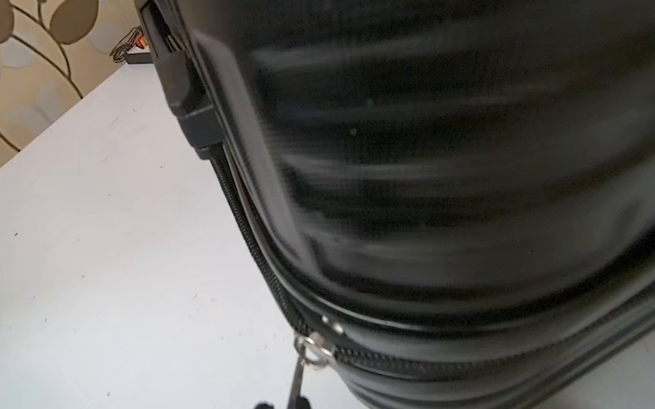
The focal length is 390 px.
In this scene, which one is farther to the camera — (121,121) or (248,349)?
(121,121)

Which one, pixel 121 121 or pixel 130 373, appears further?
pixel 121 121

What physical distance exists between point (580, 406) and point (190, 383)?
20.8 cm

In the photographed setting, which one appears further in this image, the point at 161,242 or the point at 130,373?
the point at 161,242

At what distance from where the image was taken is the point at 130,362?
0.266 metres

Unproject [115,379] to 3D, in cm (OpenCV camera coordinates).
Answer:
(-15.2, 11.7, 26.0)

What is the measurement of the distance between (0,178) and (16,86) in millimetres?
173

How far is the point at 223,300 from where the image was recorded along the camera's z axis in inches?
10.98

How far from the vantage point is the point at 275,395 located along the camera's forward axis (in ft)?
0.751

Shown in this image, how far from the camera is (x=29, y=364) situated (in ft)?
0.949

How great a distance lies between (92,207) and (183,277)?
0.592 feet

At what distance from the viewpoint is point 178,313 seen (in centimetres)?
28.2

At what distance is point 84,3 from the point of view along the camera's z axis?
2.112ft

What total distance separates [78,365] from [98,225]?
14.8cm

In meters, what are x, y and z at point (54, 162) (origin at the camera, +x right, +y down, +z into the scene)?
(-0.382, -0.056, 0.495)

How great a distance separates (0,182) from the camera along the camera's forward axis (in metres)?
0.506

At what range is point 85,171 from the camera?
1.490ft

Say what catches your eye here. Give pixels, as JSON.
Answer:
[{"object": "slider ring", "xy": [314, 349]}]
